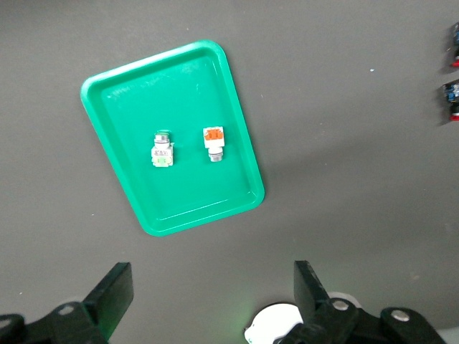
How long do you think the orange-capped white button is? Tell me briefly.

Looks like 6.8 cm.

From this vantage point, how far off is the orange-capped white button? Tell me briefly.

Roughly 52.5 cm from the viewpoint.

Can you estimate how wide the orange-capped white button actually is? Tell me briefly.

Around 3.7 cm, I'd say.

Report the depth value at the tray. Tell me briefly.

The tray sits about 52.1 cm away.

